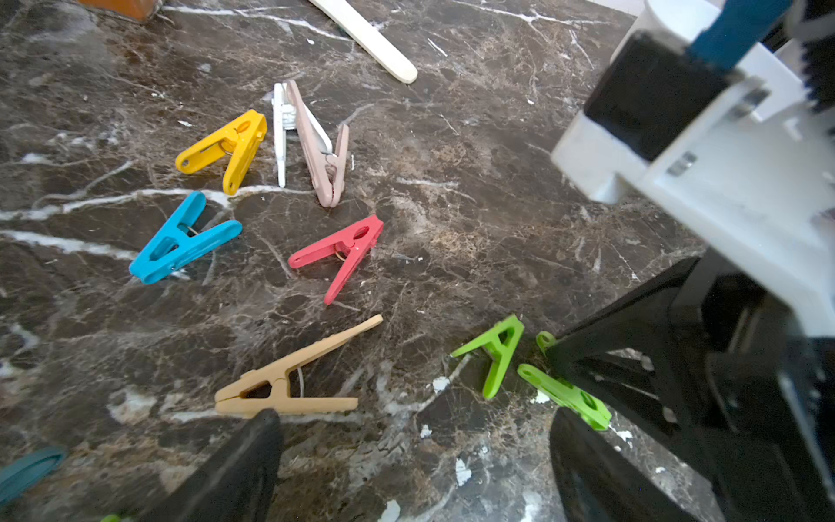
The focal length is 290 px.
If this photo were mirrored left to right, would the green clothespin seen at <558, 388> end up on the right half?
no
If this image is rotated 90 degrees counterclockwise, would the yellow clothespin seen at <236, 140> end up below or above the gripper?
below
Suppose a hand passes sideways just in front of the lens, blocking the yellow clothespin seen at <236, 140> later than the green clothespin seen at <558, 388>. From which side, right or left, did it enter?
right
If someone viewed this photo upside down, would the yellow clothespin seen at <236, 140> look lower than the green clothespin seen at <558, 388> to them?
yes
